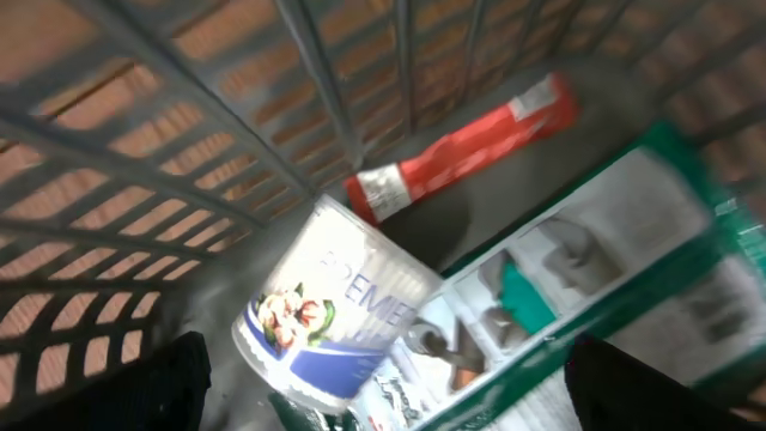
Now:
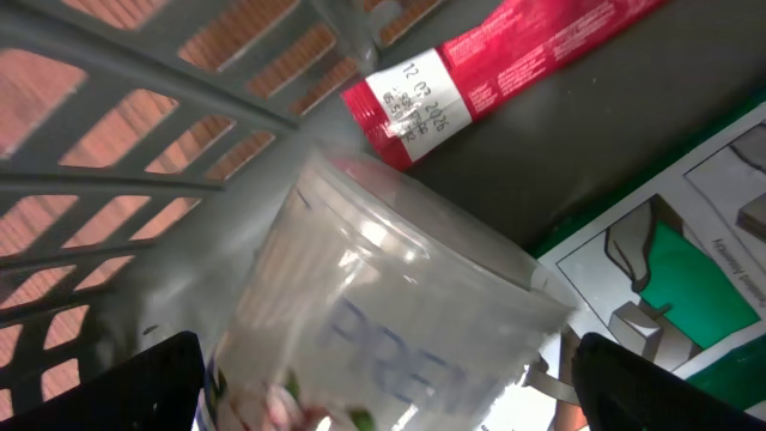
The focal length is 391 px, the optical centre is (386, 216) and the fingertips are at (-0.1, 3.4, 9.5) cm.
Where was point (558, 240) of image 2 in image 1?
[454, 272]
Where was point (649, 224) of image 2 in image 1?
[501, 263]
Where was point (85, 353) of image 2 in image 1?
[147, 329]
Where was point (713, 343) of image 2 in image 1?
[536, 331]
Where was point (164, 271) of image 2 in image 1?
[212, 278]
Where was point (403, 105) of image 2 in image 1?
[376, 191]
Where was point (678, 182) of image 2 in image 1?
[514, 242]
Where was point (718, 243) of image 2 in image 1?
[533, 276]
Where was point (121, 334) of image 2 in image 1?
[168, 322]
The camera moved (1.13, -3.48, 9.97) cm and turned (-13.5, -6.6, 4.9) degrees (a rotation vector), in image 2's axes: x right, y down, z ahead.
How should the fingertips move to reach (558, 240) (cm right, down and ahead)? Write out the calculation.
Same point in image 1: (454, 272)
Lens distortion: small
Without the rotation = (454, 272) rotated by (13.5, 6.6, -4.9) degrees = (502, 172)
Disparity in y = 172 - 240 = -68 px
Pixels from centre = 172 - 216 = -44 px
Depth = (focal length · move down - pixels from centre · move ahead) / disparity = (391 · (-3.48) - (-44) · 9.97) / (-68) = (-1360.68 - (-438.68)) / (-68) = -922 / (-68) = 13.6 cm
Right of the camera = (x - centre x) · depth / focal length = (558 - 386) · 13.6 / 391 = 6.0 cm
Down from the camera = (y - centre y) · depth / focal length = (240 - 216) · 13.6 / 391 = 0.8 cm
From the fingertips = (right, down, depth) - fingertips = (6.0, 0.8, 13.6) - (-0.1, 3.4, 9.5) = (6.1, -2.6, 4.1) cm
Between the fingers? no
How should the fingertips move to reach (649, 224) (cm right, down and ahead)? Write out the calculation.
Same point in image 1: (501, 263)
Lens distortion: small
Without the rotation = (501, 263) rotated by (13.5, 6.6, -4.9) degrees = (552, 158)
Disparity in x = 552 - 649 = -97 px
Pixels from centre = 552 - 386 = 166 px
Depth = (focal length · move right - pixels from centre · move ahead) / disparity = (391 · 1.13 - 166 · 9.97) / (-97) = (441.83 - 1655.02) / (-97) = -1213.19 / (-97) = 12.5 cm
Right of the camera = (x - centre x) · depth / focal length = (649 - 386) · 12.5 / 391 = 8.4 cm
Down from the camera = (y - centre y) · depth / focal length = (224 - 216) · 12.5 / 391 = 0.3 cm
From the fingertips = (right, down, depth) - fingertips = (8.4, 0.3, 12.5) - (-0.1, 3.4, 9.5) = (8.5, -3.1, 3.0) cm
Between the fingers? no
